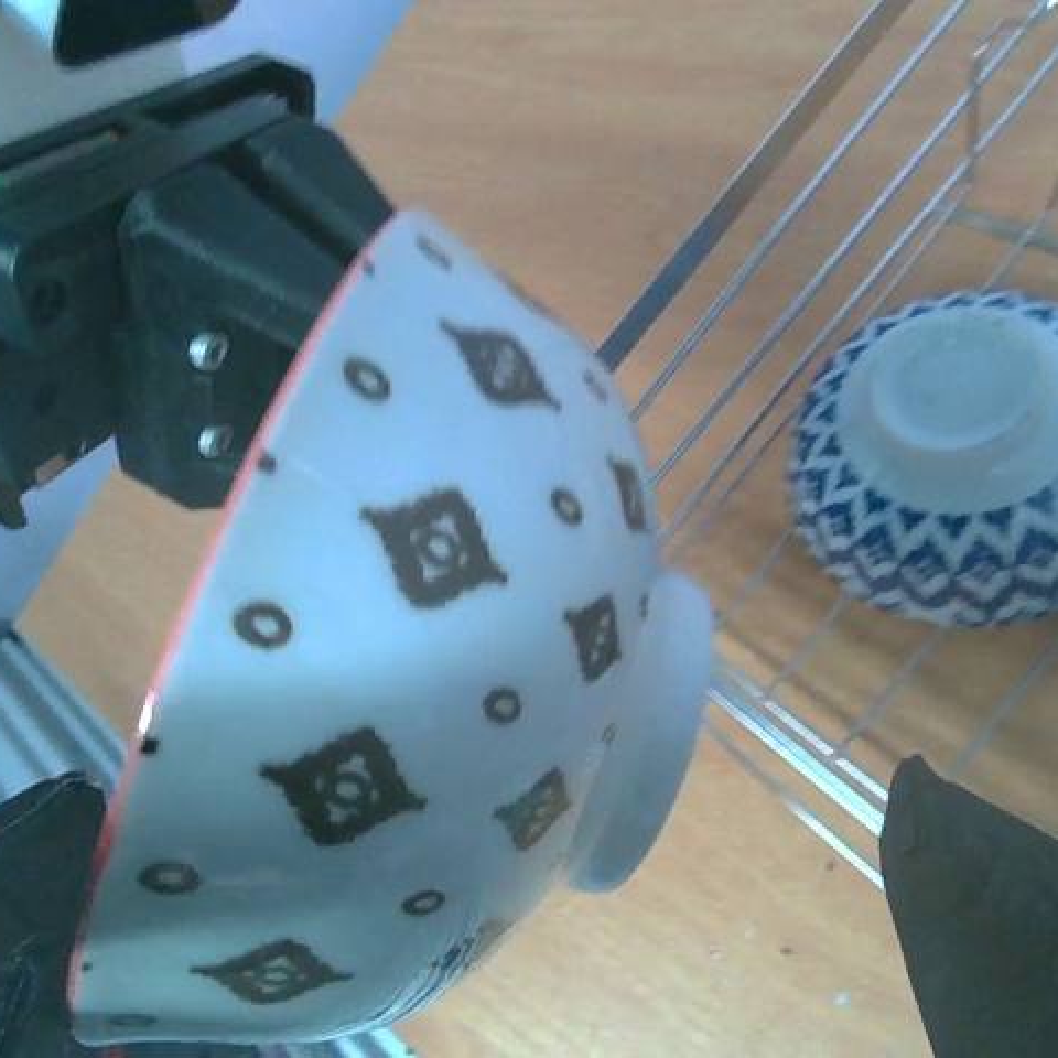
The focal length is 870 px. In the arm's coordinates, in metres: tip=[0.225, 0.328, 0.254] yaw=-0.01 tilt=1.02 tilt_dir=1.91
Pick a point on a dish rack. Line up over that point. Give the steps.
Dish rack: at (975, 142)
Spot straight below the gripper: (497, 829)
Error right in the image ≈ 0.104 m
Error up in the image ≈ 0.303 m
Image right, in the arm's axes = (cos(yaw), sin(yaw)) = (cos(-0.01), sin(-0.01)) = (1.000, -0.010)
Image up, in the arm's axes = (-sin(yaw), cos(yaw)) = (0.010, 1.000)
Move = error right × image right + error up × image up = 0.104 × (1.000, -0.010) + 0.303 × (0.010, 1.000) = (0.107, 0.302) m
Goal = tip + move = (0.225, 0.328) + (0.107, 0.302) = (0.332, 0.630) m
Length of the move = √(0.107² + 0.302²) = 0.320 m
Lined up before the move (within 0.02 m)? 0.320 ≥ 0.02, so no
